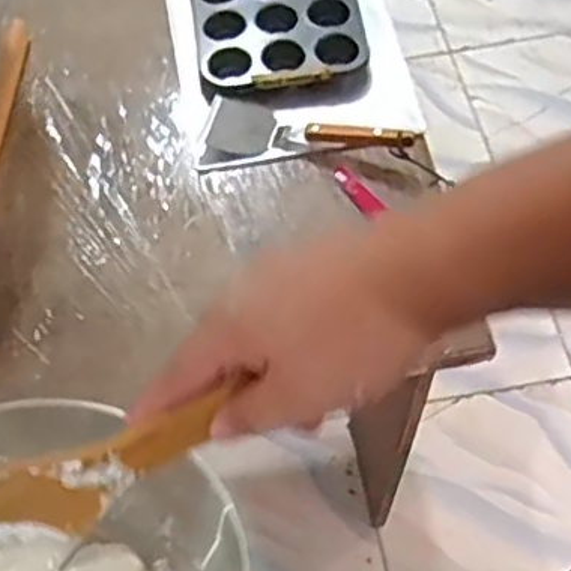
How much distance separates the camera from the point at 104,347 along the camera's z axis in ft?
2.617

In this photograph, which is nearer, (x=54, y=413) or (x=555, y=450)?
(x=54, y=413)

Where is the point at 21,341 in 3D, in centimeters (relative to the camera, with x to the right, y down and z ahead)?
(-25.8, 5.5, 80.6)

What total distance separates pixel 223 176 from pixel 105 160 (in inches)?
5.42

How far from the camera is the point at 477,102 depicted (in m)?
1.756

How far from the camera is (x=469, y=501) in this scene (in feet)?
4.298

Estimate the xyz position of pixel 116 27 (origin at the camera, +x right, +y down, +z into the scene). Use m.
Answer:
(-0.204, -0.303, 1.047)

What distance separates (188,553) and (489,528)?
89.5 cm

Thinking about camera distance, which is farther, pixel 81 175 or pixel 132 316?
pixel 81 175

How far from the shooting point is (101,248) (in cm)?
85.9

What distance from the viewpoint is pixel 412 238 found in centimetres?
29.5

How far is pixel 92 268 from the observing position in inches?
33.42

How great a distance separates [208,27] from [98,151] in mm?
194

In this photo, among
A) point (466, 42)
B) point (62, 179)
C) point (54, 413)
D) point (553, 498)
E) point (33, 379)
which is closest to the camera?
point (54, 413)

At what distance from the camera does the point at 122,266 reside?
2.776 feet

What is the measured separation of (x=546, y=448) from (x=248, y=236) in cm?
73.1

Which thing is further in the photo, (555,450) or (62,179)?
(555,450)

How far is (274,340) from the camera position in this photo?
30.0cm

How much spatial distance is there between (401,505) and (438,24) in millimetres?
1092

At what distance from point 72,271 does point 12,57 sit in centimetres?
30.6

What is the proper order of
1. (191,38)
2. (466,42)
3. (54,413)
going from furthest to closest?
(466,42) > (191,38) > (54,413)

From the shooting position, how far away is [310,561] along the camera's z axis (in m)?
1.255

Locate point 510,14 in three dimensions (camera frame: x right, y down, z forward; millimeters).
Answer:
(464, -556, 1900)
